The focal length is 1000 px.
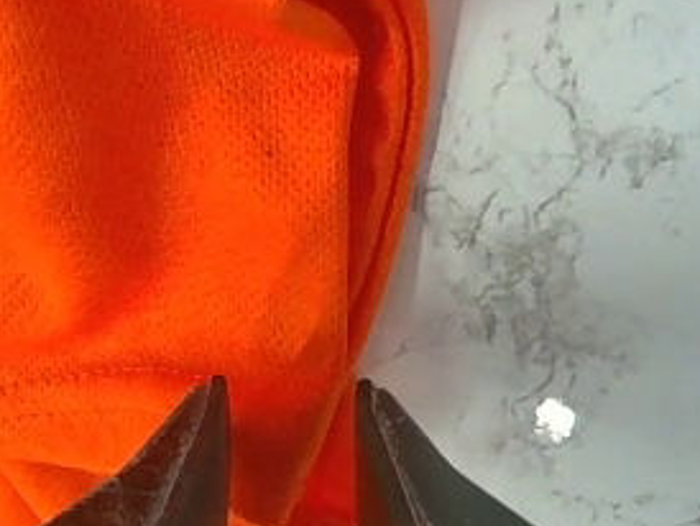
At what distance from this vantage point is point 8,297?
6.36 inches

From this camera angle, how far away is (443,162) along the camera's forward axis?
149 mm

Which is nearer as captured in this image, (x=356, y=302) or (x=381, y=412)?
(x=381, y=412)

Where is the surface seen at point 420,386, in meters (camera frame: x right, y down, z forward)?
(0.011, 0.021, 0.167)

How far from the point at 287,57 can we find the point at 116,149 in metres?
0.03

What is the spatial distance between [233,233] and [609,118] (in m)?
0.06

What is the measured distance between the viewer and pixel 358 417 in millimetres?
150

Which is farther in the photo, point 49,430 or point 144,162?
point 49,430

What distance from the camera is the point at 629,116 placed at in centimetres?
13.6

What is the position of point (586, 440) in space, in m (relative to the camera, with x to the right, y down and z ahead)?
(0.037, 0.028, 0.157)

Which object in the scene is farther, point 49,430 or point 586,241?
point 49,430

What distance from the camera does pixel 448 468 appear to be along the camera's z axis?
0.11 m

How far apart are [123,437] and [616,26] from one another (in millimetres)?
104

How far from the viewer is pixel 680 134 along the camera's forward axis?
0.13m

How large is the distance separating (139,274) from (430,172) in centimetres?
4.8

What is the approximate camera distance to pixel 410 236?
6.15 inches

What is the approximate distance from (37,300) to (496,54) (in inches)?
3.22

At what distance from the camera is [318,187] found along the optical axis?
0.14 metres

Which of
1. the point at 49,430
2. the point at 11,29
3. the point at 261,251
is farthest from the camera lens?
the point at 49,430

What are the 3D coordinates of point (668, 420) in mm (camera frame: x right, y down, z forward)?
(47, 23, 150)

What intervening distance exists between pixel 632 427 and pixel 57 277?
0.09 metres

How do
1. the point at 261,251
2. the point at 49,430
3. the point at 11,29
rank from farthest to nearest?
the point at 49,430 → the point at 261,251 → the point at 11,29

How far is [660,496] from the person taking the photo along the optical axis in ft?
0.51
